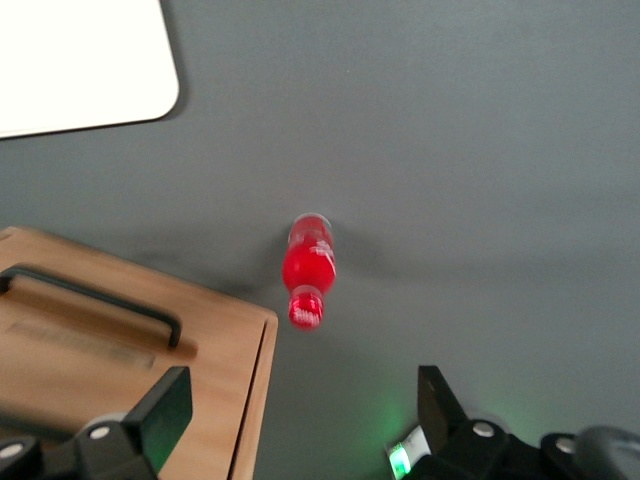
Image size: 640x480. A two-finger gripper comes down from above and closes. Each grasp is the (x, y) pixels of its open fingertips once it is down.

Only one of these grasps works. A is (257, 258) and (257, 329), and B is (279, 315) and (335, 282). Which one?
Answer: B

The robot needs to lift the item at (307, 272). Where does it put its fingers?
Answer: [[281, 270], [331, 321]]

